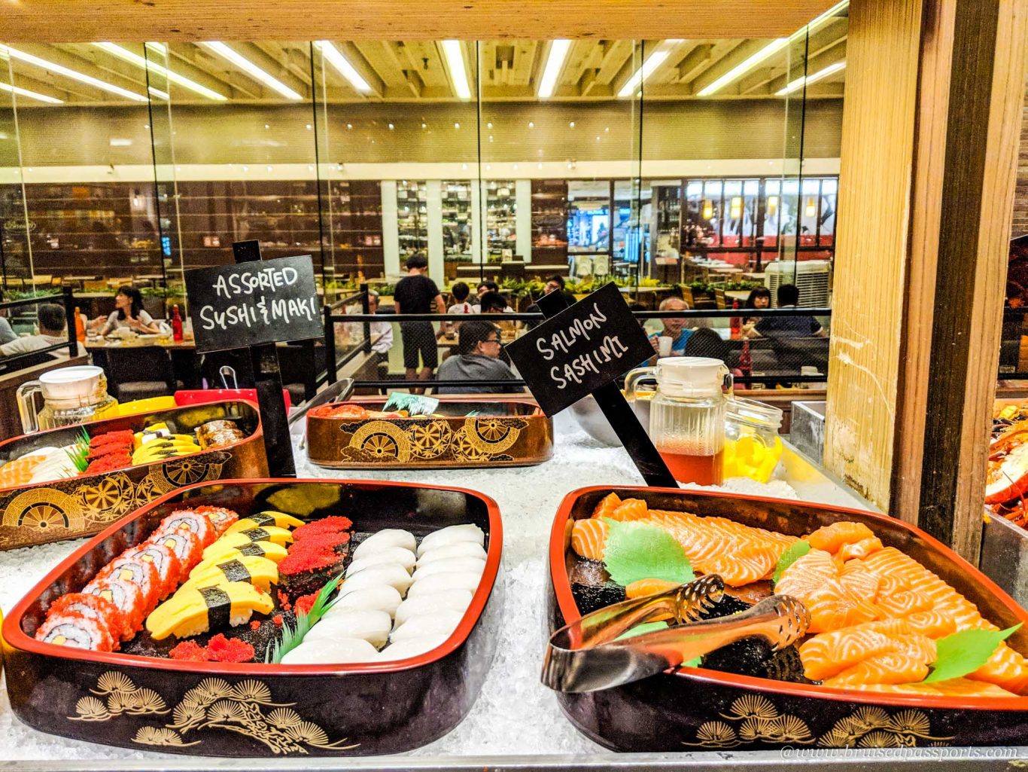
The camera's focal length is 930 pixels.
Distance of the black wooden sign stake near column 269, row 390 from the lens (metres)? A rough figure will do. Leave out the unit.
1.20
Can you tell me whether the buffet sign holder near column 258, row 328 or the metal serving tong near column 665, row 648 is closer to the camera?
metal serving tong
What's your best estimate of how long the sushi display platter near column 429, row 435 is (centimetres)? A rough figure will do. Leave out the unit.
34
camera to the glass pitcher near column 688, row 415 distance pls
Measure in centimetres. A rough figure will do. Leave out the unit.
121
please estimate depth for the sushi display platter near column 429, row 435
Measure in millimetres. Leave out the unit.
1293
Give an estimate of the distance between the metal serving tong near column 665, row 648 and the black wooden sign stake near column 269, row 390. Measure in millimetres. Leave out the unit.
694
